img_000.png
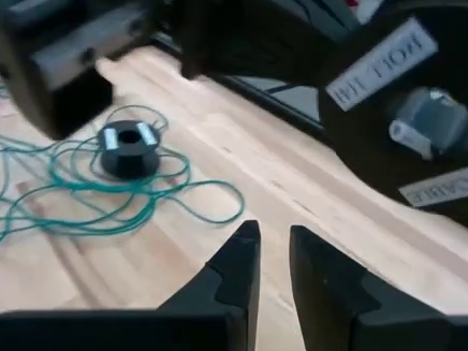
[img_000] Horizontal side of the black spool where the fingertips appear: right
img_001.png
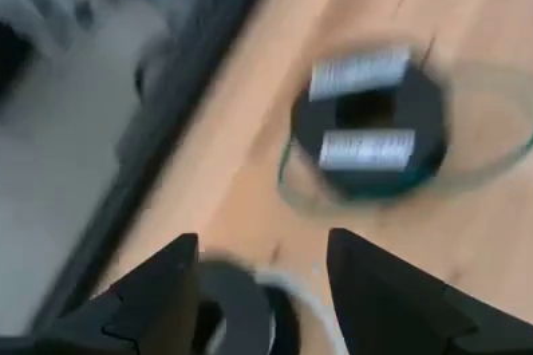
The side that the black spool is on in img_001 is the right.
